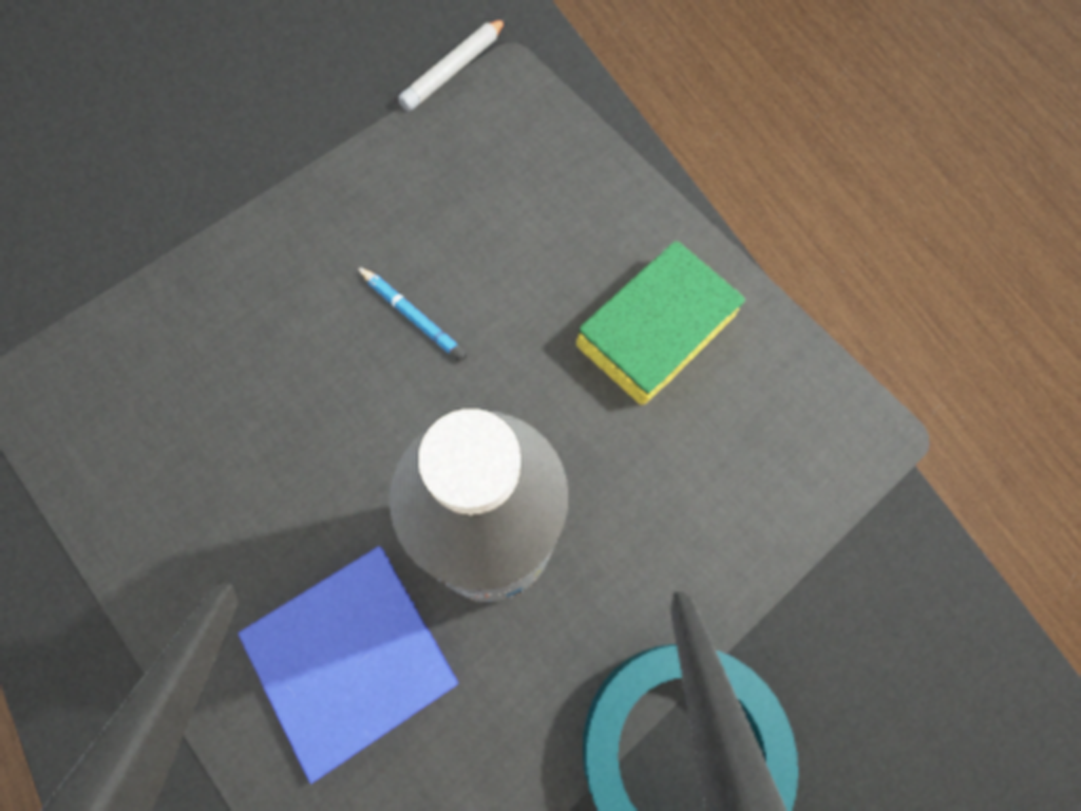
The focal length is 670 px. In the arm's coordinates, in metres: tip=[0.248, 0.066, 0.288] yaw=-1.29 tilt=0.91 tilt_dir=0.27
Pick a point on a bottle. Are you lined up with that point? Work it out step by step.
Bottle: pixel (476, 482)
Spot straight below the gripper: (499, 621)
Error right in the image ≈ -0.004 m
Error up in the image ≈ 0.038 m
Image right, in the arm's axes = (cos(yaw), sin(yaw)) = (cos(-1.29), sin(-1.29)) = (0.277, -0.961)
Image up, in the arm's axes = (-sin(yaw), cos(yaw)) = (0.961, 0.277)
Move = error right · image right + error up · image up = -0.004 · (0.277, -0.961) + 0.038 · (0.961, 0.277) = (0.035, 0.014) m
New position = tip + move = (0.248, 0.066) + (0.035, 0.014) = (0.283, 0.080) m
Distance to move = √(0.035² + 0.014²) = 0.038 m
Lined up (within 0.02 m)? 0.038 ≥ 0.02, so no
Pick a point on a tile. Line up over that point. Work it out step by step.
Tile: pixel (347, 662)
Spot straight below the gripper: (499, 621)
Error right in the image ≈ -0.081 m
Error up in the image ≈ -0.022 m
Image right, in the arm's axes = (cos(yaw), sin(yaw)) = (cos(-1.29), sin(-1.29)) = (0.277, -0.961)
Image up, in the arm's axes = (-sin(yaw), cos(yaw)) = (0.961, 0.277)
Move = error right · image right + error up · image up = -0.081 · (0.277, -0.961) + (-0.022) · (0.961, 0.277) = (-0.044, 0.072) m
New position = tip + move = (0.248, 0.066) + (-0.044, 0.072) = (0.204, 0.138) m
Distance to move = √((-0.044)² + 0.072²) = 0.084 m
Lined up to begin with (within 0.02 m)? 0.084 ≥ 0.02, so no
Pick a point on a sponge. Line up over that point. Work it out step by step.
Sponge: pixel (659, 322)
Spot straight below the gripper: (499, 621)
Error right in the image ≈ 0.094 m
Error up in the image ≈ 0.177 m
Image right, in the arm's axes = (cos(yaw), sin(yaw)) = (cos(-1.29), sin(-1.29)) = (0.277, -0.961)
Image up, in the arm's axes = (-sin(yaw), cos(yaw)) = (0.961, 0.277)
Move = error right · image right + error up · image up = 0.094 · (0.277, -0.961) + 0.177 · (0.961, 0.277) = (0.196, -0.041) m
New position = tip + move = (0.248, 0.066) + (0.196, -0.041) = (0.444, 0.025) m
Distance to move = √(0.196² + (-0.041)²) = 0.200 m
Lined up to begin with (within 0.02 m)? 0.200 ≥ 0.02, so no
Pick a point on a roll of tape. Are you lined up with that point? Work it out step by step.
Roll of tape: pixel (657, 670)
Spot straight below the gripper: (499, 621)
Error right in the image ≈ 0.084 m
Error up in the image ≈ -0.023 m
Image right, in the arm's axes = (cos(yaw), sin(yaw)) = (cos(-1.29), sin(-1.29)) = (0.277, -0.961)
Image up, in the arm's axes = (-sin(yaw), cos(yaw)) = (0.961, 0.277)
Move = error right · image right + error up · image up = 0.084 · (0.277, -0.961) + (-0.023) · (0.961, 0.277) = (0.001, -0.087) m
New position = tip + move = (0.248, 0.066) + (0.001, -0.087) = (0.249, -0.021) m
Distance to move = √(0.001² + (-0.087)²) = 0.087 m
Lined up (within 0.02 m)? 0.087 ≥ 0.02, so no
